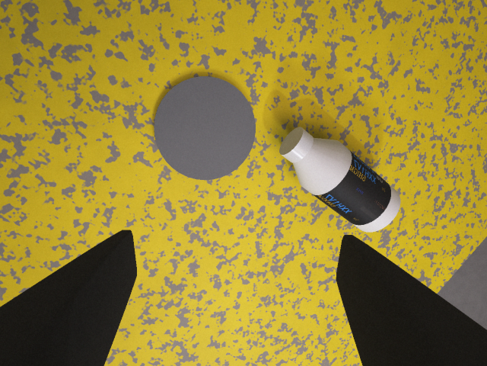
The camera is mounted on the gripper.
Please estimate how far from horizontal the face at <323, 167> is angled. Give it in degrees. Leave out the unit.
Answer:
31
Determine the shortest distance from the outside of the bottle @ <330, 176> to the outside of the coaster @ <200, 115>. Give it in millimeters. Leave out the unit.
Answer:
25
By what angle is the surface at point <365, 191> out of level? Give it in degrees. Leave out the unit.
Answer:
3
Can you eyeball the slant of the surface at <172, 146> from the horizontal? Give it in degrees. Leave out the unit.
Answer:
0
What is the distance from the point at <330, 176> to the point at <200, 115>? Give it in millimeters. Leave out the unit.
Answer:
125
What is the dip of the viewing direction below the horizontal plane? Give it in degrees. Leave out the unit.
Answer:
69
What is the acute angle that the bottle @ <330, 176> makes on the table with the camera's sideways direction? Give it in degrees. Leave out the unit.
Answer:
36
